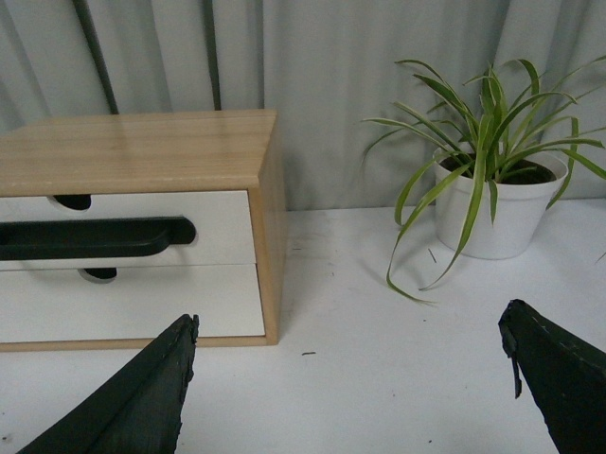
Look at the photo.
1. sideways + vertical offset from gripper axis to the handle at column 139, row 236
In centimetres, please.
left by 15.2 cm, then down by 9.9 cm
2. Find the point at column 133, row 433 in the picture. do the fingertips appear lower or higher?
higher
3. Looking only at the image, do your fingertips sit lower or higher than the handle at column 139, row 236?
lower
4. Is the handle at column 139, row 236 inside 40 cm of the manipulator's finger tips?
yep
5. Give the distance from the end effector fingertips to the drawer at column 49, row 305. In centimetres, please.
about 41.4 cm
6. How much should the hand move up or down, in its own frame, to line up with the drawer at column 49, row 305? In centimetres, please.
down by 19.9 cm
